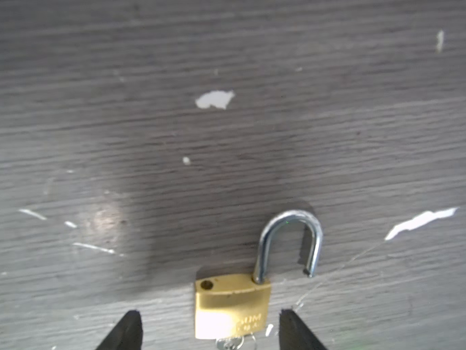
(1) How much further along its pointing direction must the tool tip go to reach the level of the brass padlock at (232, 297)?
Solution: 0.9 cm
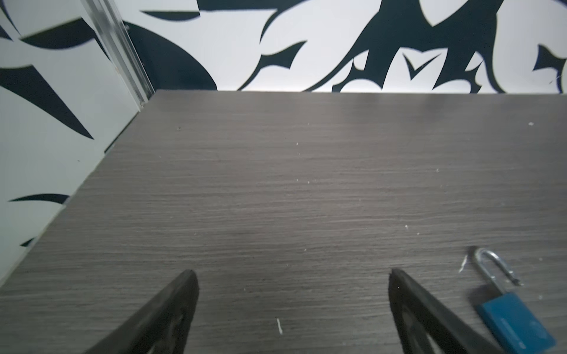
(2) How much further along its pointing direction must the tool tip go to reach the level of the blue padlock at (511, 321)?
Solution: 2.6 cm
